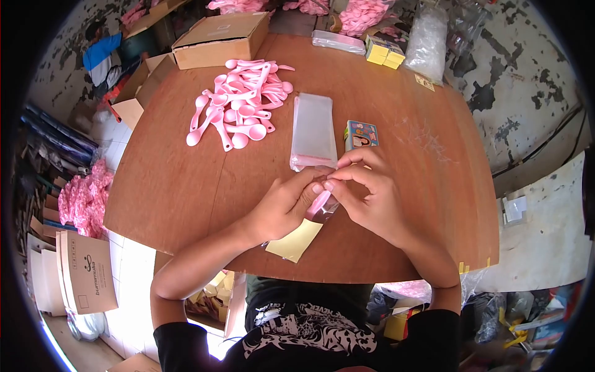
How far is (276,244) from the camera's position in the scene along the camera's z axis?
303mm

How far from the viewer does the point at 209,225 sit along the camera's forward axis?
0.32 m

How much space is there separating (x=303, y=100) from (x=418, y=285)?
657 millimetres

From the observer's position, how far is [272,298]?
0.44 metres

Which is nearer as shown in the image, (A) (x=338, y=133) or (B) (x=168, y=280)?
(B) (x=168, y=280)

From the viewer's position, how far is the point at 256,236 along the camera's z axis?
0.25 m

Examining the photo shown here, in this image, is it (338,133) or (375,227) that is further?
(338,133)

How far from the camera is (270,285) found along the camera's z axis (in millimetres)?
480

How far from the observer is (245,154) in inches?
14.44

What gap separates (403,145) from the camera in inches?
16.91

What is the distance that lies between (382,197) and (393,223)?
4.4 cm

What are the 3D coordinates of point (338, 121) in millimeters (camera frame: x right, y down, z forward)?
(77, -162, 424)

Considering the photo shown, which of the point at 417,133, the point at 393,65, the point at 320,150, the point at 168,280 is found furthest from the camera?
the point at 393,65

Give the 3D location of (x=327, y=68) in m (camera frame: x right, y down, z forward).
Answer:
(0.067, -0.375, 0.499)

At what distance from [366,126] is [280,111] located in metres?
0.20

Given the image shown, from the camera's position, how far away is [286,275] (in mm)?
305

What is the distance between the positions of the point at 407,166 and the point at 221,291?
954mm

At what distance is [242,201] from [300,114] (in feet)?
0.70

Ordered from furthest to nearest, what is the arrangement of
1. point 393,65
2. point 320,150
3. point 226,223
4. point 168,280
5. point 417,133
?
point 393,65 → point 417,133 → point 320,150 → point 226,223 → point 168,280

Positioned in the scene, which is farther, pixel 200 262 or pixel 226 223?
pixel 226 223

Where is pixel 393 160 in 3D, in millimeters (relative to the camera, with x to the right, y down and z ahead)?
(204, -72, 410)

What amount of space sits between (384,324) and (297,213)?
1351mm

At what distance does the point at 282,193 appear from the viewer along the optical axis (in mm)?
236
